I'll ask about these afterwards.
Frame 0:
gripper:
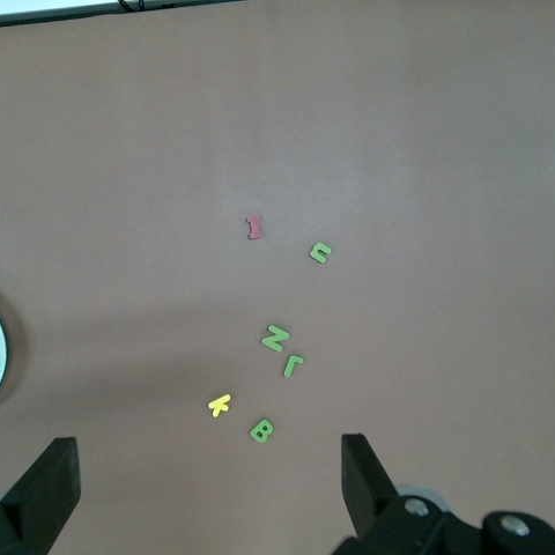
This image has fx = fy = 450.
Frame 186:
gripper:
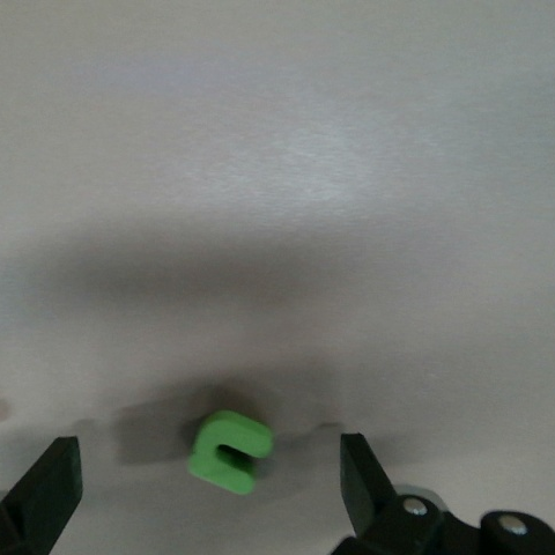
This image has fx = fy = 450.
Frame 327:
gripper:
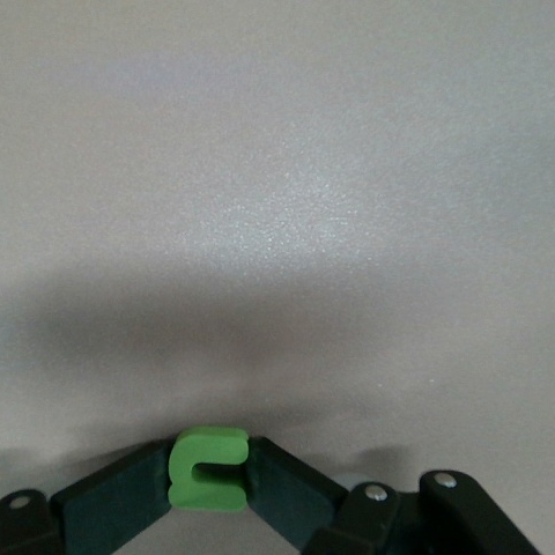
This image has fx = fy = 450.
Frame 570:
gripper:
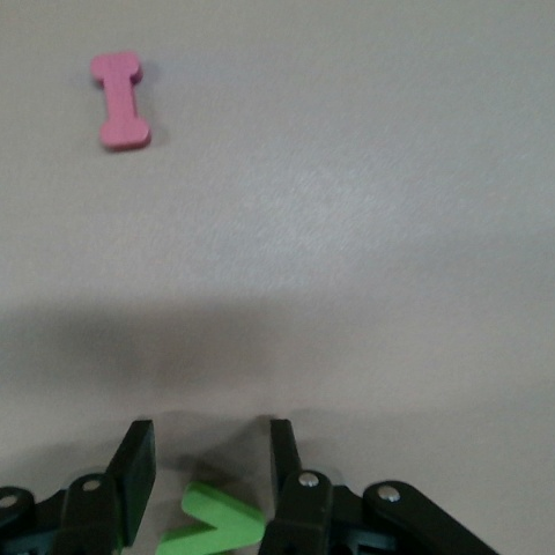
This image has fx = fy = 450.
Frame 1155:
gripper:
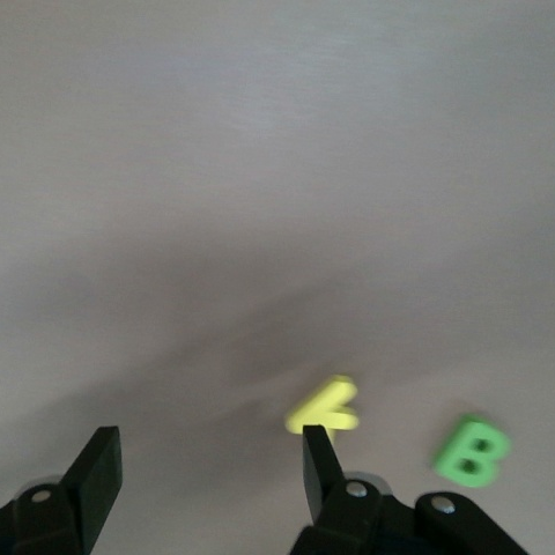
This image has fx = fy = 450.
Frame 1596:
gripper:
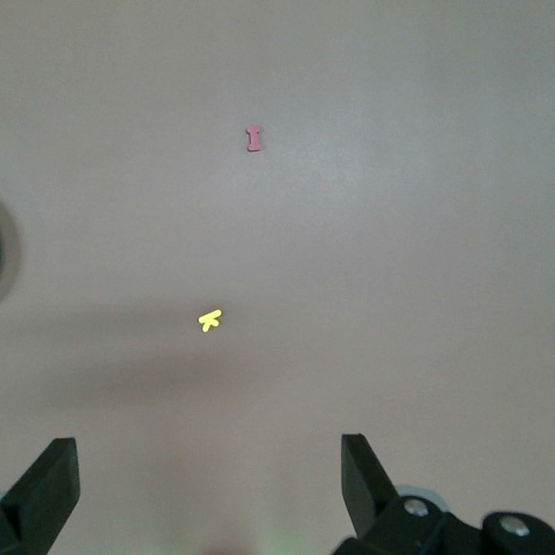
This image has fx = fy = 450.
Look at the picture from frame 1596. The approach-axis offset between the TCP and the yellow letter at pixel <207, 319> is 41.6 centimetres.
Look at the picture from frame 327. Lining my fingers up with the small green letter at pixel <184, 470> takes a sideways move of 0.7 centimetres to the left.
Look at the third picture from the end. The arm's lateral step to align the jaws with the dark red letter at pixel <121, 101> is 2.9 centimetres to the left.
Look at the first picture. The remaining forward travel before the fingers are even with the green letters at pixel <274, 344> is 40.7 centimetres.
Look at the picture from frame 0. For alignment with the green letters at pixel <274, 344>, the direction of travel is right.
